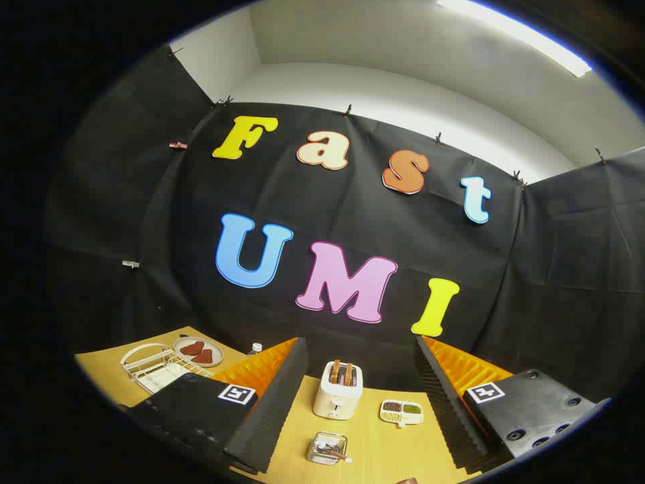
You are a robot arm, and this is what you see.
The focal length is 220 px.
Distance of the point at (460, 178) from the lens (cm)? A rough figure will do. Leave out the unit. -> 91
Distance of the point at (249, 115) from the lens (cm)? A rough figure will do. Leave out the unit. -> 104
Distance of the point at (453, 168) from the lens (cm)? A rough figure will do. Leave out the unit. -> 93
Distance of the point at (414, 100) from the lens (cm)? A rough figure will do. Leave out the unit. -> 109
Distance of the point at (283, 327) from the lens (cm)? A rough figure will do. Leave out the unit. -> 84
